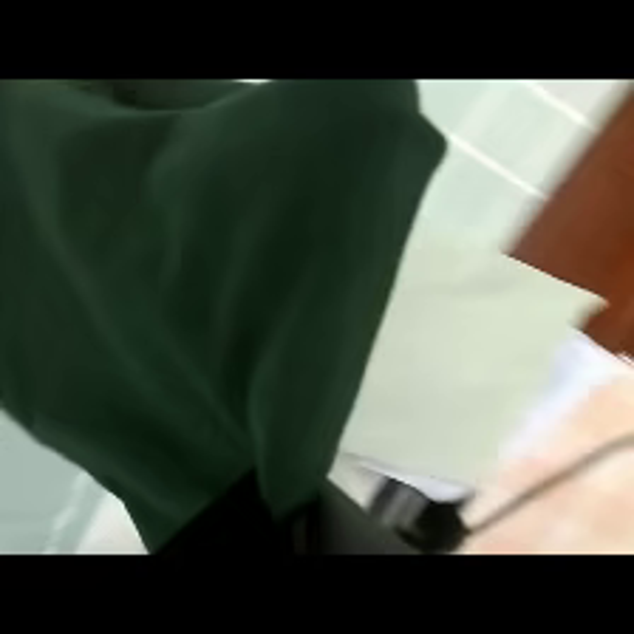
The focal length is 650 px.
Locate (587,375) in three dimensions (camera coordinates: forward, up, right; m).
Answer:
(0.470, -0.015, 0.225)

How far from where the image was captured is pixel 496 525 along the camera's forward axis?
1.642 ft

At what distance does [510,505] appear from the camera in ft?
1.631

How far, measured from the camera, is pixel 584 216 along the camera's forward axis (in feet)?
1.504

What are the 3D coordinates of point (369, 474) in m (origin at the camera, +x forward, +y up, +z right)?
(0.440, -0.082, 0.064)

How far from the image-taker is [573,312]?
1.392 ft

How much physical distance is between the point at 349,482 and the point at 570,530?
0.195m

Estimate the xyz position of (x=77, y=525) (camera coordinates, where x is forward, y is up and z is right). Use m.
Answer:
(0.463, -0.122, -0.141)

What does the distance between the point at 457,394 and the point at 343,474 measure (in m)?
0.092

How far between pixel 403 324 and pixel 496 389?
0.266 ft

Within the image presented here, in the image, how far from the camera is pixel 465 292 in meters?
0.408

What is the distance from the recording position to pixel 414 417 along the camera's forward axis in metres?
0.418

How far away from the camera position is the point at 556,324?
42.4 centimetres

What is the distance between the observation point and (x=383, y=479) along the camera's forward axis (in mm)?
442

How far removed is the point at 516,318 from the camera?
0.417 meters

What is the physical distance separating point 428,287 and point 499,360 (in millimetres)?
71

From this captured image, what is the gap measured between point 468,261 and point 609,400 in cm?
17.0

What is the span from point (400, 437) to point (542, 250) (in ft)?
0.559
